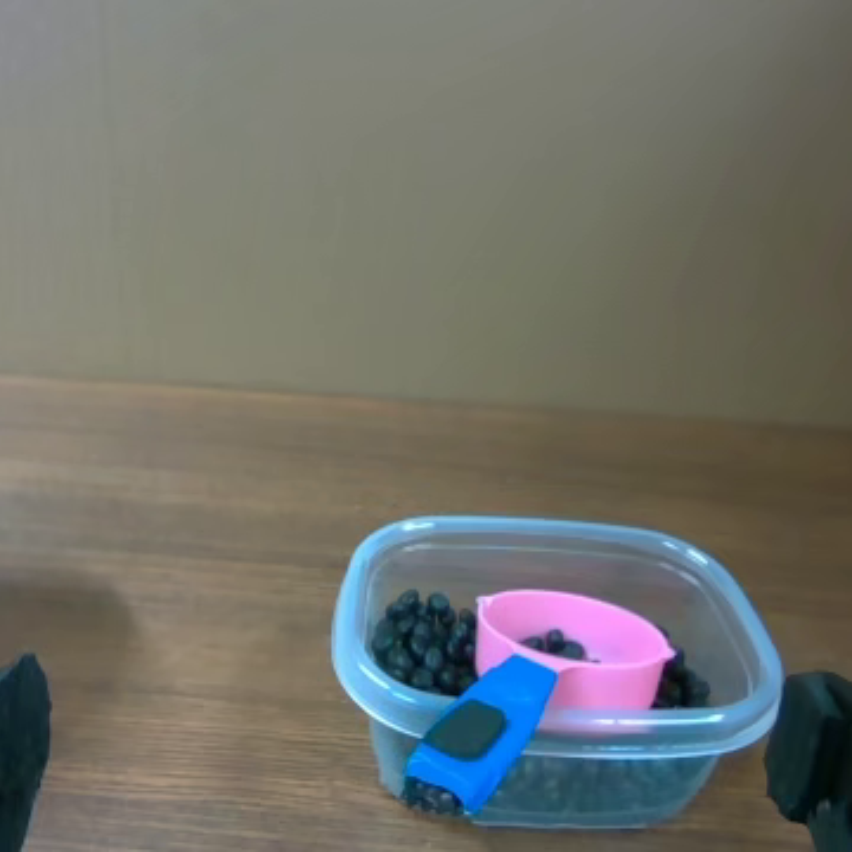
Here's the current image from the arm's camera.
How far are the gripper fingertips from the pink scoop located at 611,685 in cm? No need to be exact.
From the fingertips, the distance to the pink scoop located at 611,685 comes to 19 cm.
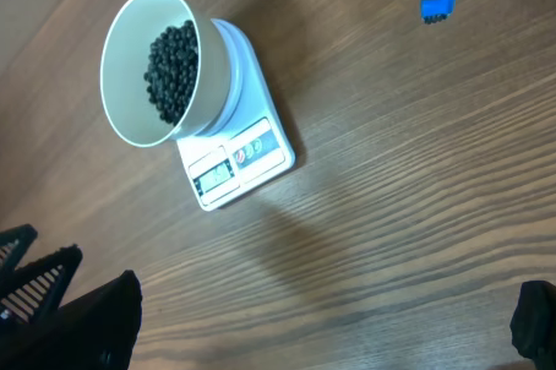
How far are the gripper fingertips from the scale located at 238,153 in cm? No need to be exact.
From the fingertips, the distance to the scale located at 238,153 comes to 38 cm.
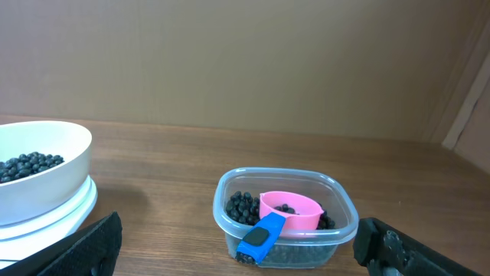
How far are the gripper fingertips from the scale located at 27,236 in cm? No need to be exact.
From the fingertips, the distance to the scale located at 27,236 comes to 30 cm.
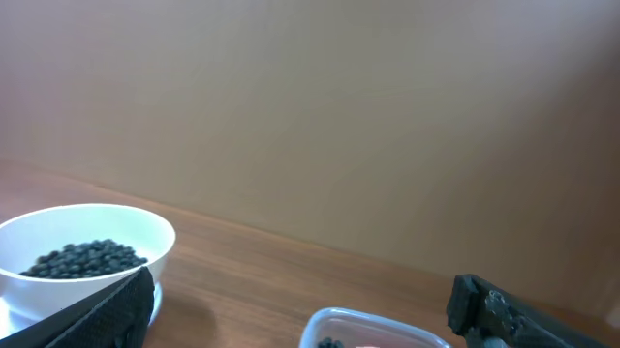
How far are the gripper fingertips from the white bowl located at 35,233 in cm? No need to be exact.
From the fingertips, the distance to the white bowl located at 35,233 comes to 40 cm.
